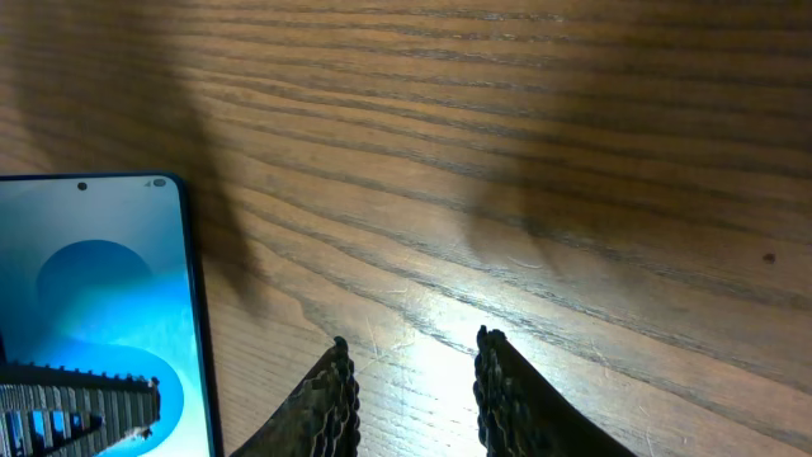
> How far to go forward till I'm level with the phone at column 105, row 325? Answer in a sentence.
The approach depth from the fingertips to the phone at column 105, row 325 is about 2.7 inches.
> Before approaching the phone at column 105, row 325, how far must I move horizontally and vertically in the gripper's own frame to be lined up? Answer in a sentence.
The sideways and vertical offset from the gripper's axis to the phone at column 105, row 325 is 5.0 inches left and 1.6 inches down.
